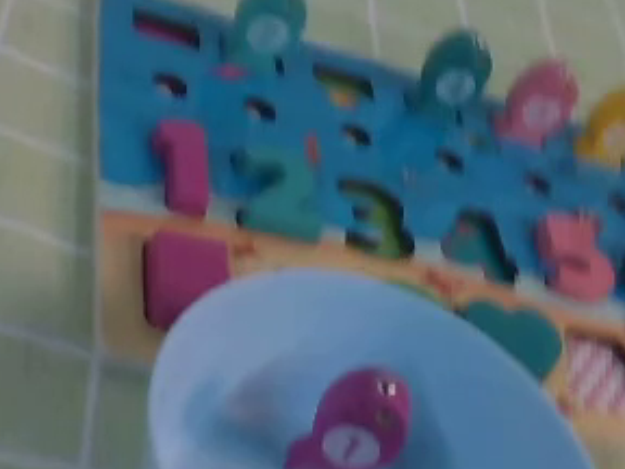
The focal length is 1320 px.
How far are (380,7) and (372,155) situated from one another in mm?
119

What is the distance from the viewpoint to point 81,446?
33.9 centimetres

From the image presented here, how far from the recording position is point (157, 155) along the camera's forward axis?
0.427 m

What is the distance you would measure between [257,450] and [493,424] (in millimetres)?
65

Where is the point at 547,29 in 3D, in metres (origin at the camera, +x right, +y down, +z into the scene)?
(0.113, -0.098, 0.631)

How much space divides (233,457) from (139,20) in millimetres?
199

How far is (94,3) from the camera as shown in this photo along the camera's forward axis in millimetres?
489

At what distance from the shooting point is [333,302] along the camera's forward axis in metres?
0.361

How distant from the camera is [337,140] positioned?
18.79 inches

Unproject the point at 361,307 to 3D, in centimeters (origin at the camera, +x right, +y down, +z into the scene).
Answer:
(1.4, 2.0, 36.4)

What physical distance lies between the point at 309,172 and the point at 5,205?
0.107 metres

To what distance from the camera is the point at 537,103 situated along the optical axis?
529 millimetres

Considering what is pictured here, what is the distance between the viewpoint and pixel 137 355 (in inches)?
14.30

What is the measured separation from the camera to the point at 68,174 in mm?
410

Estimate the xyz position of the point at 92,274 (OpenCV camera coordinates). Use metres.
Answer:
(-0.064, 0.012, 0.383)

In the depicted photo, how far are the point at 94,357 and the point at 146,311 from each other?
2.2 centimetres

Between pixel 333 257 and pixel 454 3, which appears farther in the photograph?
pixel 454 3

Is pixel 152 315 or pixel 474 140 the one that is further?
pixel 474 140

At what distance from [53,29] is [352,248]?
13.2cm

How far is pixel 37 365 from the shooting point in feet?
1.153
